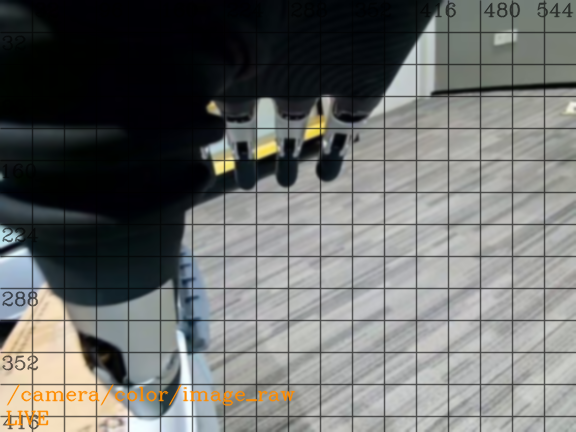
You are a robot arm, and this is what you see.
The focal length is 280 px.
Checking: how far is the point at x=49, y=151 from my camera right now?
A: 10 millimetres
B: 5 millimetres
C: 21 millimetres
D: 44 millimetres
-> D
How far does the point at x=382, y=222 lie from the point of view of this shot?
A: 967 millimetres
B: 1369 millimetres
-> A
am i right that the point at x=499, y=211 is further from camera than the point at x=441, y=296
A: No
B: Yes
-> B
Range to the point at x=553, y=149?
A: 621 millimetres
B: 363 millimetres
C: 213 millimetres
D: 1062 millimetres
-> D
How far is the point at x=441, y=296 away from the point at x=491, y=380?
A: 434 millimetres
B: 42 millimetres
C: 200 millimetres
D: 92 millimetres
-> C
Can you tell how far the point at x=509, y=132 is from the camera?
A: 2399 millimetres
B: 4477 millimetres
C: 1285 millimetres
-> C
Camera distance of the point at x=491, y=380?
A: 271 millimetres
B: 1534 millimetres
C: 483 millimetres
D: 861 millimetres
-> C
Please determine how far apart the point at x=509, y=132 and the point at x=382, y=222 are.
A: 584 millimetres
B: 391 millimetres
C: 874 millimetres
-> C
